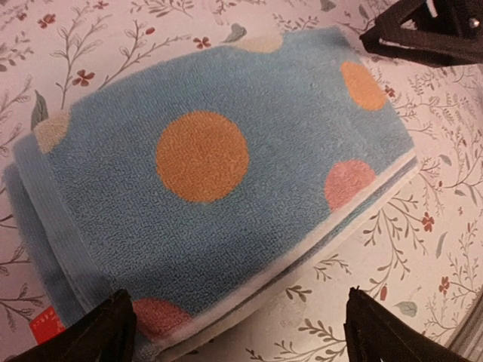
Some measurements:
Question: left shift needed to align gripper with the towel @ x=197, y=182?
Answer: Yes

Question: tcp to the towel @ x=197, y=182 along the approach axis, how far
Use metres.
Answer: 0.044 metres

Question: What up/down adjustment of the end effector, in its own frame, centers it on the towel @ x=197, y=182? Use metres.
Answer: Up 0.034 metres

